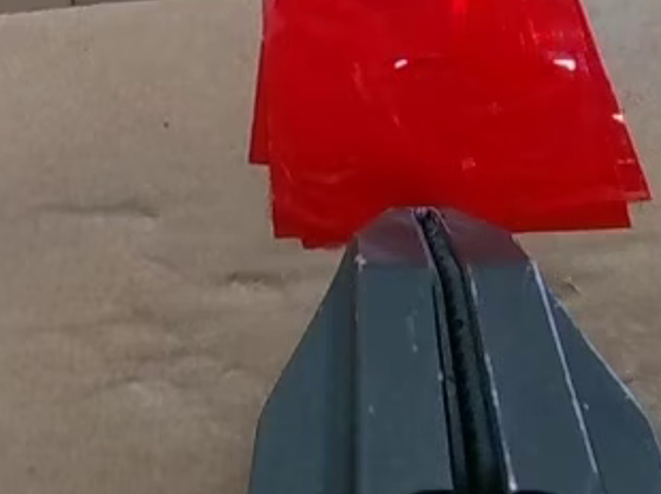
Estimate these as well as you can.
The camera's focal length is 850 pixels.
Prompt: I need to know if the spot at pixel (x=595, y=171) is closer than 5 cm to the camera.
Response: Nope

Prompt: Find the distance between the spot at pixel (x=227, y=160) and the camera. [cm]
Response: 11.6

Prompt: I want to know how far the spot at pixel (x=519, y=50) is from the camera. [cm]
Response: 11.9

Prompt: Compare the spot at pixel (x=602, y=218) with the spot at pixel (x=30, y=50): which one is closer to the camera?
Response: spot at pixel (x=602, y=218)

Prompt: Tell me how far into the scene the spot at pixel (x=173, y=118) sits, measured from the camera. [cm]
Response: 12.0

